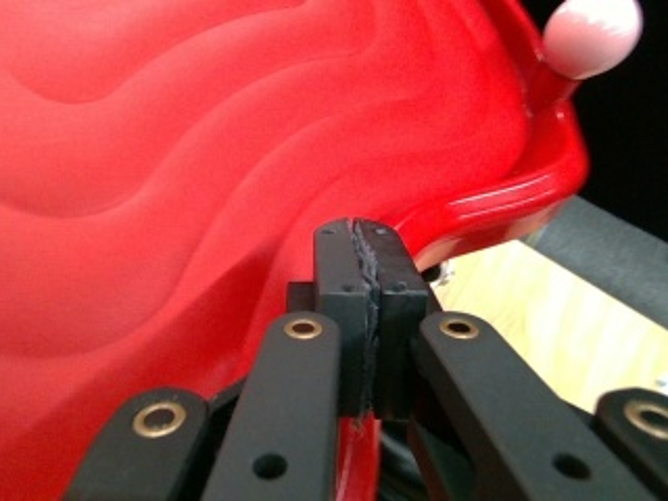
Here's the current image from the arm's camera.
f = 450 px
Question: Let me know the depth of point 358,197. (in cm)
Answer: 15.4

Question: Let me know the depth of point 307,378. (in cm)
Answer: 6.3

Question: Let me know the depth of point 316,161. (in cm)
Answer: 15.4

Question: Let me know the depth of point 487,278. (in cm)
Answer: 54.7

Question: Let me know the depth of point 266,97. (in cm)
Answer: 15.2

Question: Let me know the depth of point 483,309. (in cm)
Answer: 51.8

Question: How far does point 358,197 sit from point 307,378? (in cm)
Answer: 9.9

